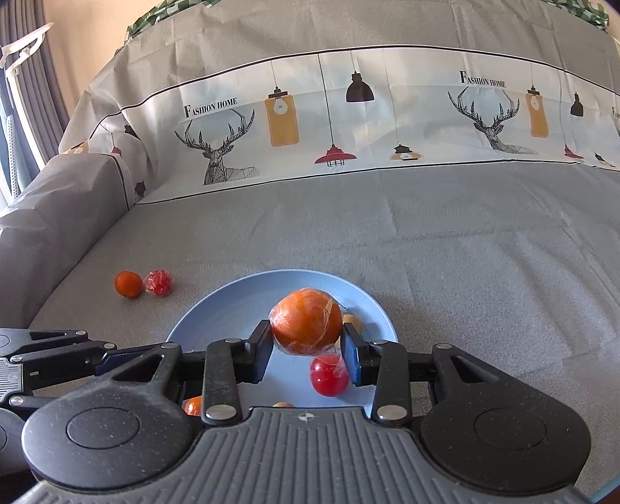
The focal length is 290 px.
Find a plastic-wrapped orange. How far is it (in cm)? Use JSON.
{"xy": [306, 319], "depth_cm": 13.2}
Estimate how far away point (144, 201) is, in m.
0.55
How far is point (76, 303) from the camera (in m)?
0.32
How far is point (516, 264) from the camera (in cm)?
26.3
